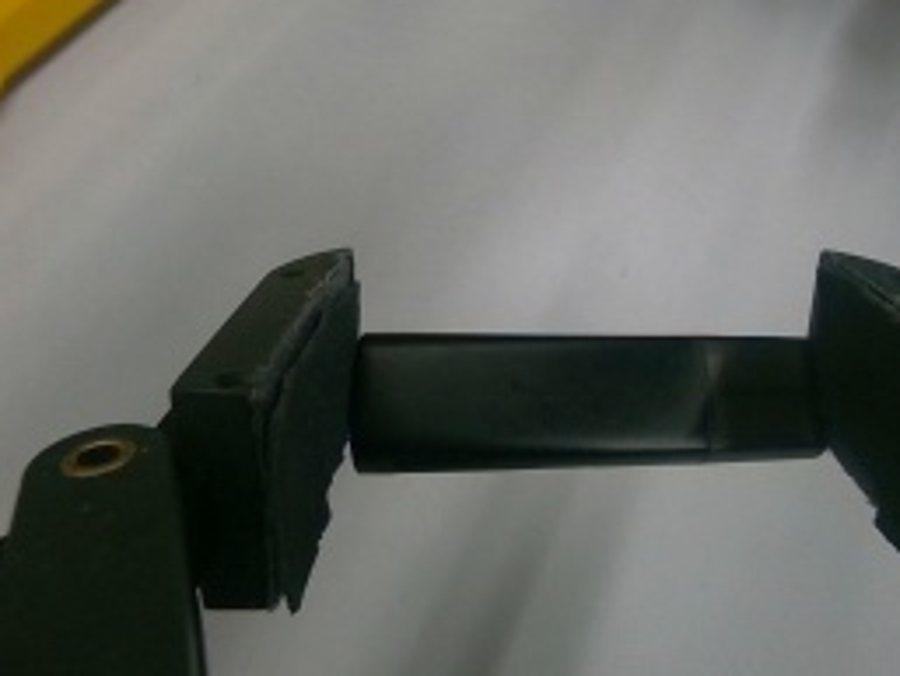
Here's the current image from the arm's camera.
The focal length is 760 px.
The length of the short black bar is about 5.3 cm.
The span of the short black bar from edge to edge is 1.4 cm.
